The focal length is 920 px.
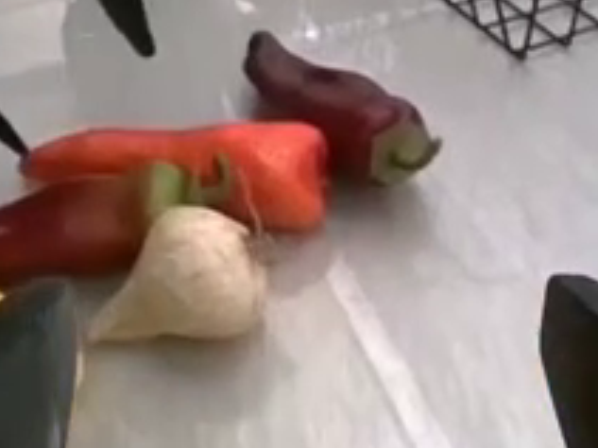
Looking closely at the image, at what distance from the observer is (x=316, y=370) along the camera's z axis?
12.51 inches

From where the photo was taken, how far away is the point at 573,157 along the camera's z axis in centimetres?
39.2

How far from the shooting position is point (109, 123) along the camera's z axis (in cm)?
44.3

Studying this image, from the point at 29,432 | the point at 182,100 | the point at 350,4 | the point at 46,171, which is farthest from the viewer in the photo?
the point at 350,4

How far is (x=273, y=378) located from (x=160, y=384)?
39 mm

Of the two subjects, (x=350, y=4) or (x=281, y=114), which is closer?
(x=281, y=114)

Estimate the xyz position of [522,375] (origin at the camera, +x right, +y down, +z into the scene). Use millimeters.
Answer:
(72, 49, 309)

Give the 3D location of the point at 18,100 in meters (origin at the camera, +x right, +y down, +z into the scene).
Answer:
(-0.146, -0.064, 0.464)

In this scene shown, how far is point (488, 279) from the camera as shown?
344 millimetres

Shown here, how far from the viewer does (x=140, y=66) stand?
18.92 inches

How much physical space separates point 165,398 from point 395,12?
271 mm

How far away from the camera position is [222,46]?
1.601ft

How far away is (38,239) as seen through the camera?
1.117ft

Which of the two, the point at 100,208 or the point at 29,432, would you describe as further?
the point at 100,208

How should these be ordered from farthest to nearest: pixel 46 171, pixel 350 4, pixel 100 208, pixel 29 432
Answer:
pixel 350 4 > pixel 46 171 > pixel 100 208 > pixel 29 432

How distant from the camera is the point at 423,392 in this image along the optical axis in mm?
307

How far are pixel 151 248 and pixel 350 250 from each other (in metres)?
0.085

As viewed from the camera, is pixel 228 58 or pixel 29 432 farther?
pixel 228 58

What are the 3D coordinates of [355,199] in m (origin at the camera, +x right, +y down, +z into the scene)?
(0.022, -0.010, 0.383)

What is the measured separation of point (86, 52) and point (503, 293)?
0.275 m

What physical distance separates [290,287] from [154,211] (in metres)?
0.059

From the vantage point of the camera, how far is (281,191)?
13.70 inches

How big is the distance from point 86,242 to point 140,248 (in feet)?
0.066
